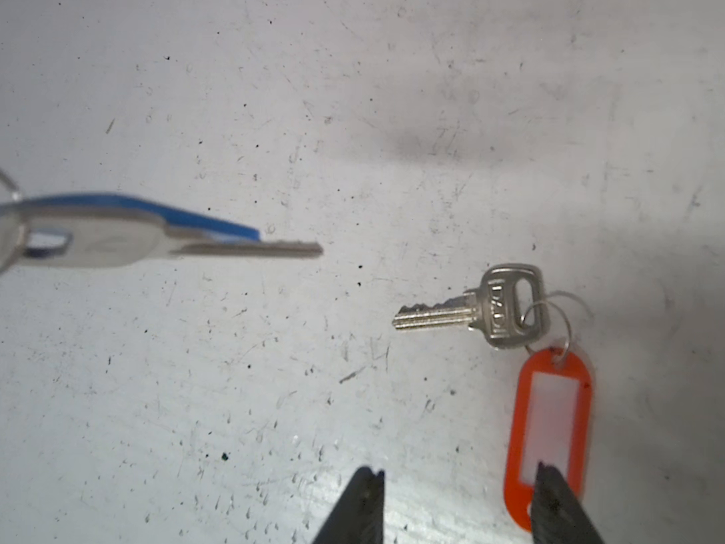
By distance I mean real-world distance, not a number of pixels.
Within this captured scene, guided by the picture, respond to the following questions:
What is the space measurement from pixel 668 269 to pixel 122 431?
230mm

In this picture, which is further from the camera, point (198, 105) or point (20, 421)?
point (20, 421)

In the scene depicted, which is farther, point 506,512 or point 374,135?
point 374,135

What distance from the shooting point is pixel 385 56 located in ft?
0.58

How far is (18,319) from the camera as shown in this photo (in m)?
0.28

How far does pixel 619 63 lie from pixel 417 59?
7.5cm

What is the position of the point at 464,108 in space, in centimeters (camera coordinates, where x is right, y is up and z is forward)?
(3.8, 5.6, 15.7)

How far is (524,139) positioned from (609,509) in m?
0.11

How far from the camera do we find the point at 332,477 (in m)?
0.17

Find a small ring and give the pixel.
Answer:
(563, 314)

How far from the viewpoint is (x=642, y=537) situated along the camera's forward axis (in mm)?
117

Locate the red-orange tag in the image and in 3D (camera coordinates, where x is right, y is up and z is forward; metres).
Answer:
(548, 427), at (0.056, -0.043, 0.130)

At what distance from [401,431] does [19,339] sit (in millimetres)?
222

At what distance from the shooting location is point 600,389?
0.12 meters

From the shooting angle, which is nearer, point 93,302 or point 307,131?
point 307,131

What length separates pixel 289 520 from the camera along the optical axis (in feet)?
0.59

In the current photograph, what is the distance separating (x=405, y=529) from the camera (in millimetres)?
155

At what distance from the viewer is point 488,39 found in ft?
0.51

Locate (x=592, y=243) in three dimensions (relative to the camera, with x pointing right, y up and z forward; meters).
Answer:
(0.072, 0.008, 0.130)
